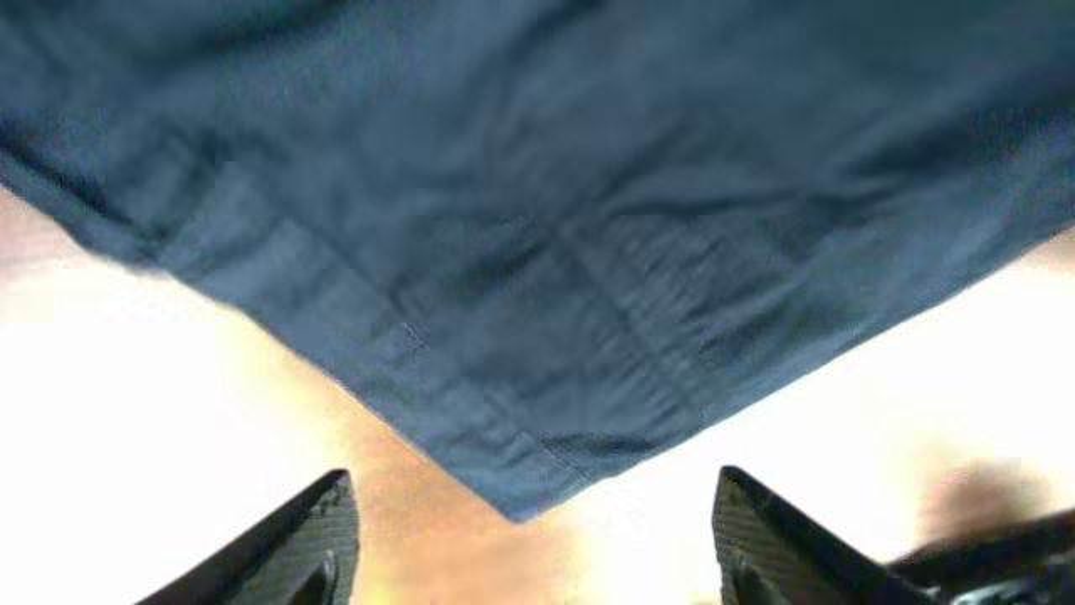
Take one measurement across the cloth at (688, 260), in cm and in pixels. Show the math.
Real size: about 33.9 cm
Edges: (118, 260), (1010, 260)
Apparent size = 1010 - 118 = 892 px
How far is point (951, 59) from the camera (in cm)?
18.2
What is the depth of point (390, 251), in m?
0.17
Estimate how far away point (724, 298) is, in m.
0.22
